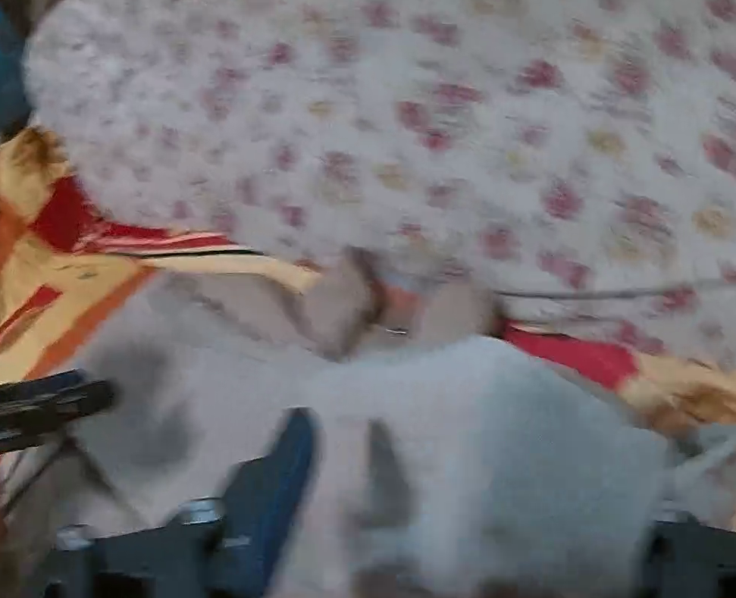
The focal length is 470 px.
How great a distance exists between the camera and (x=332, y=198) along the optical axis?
16.51 inches

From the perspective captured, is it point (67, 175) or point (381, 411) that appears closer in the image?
point (381, 411)

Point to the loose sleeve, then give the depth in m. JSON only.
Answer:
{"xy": [496, 443], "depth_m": 0.244}

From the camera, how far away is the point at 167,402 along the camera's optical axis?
0.29 m

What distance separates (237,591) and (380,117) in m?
0.38

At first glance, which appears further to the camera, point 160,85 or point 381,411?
point 160,85

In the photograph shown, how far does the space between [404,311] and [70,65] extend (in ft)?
2.39

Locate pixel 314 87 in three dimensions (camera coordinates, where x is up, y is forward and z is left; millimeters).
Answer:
(199, 412, 54)

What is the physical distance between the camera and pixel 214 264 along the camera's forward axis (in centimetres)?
44.0

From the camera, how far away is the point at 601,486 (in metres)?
0.21

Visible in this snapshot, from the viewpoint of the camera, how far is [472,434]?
0.25 meters

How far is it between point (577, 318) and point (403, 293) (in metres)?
0.14

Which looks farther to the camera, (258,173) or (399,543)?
(258,173)

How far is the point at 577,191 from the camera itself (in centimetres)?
32.2

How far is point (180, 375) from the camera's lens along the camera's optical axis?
0.30m

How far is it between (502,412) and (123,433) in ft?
0.80

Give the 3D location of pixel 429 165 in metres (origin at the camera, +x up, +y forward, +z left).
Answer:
(0.109, 0.371, -0.049)

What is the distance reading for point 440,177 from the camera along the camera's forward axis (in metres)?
0.37
